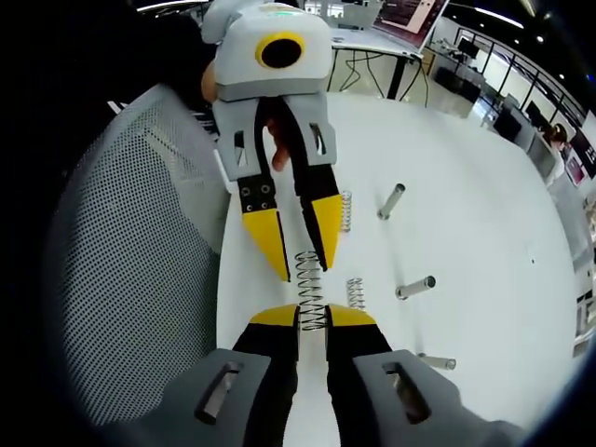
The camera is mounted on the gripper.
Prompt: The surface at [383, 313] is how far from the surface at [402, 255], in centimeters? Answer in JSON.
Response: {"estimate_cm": 7.4}

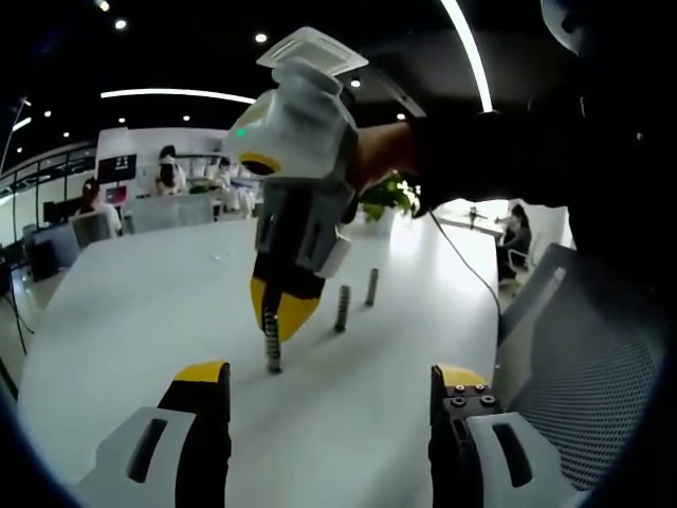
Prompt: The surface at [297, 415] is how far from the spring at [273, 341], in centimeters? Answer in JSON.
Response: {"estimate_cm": 6.7}

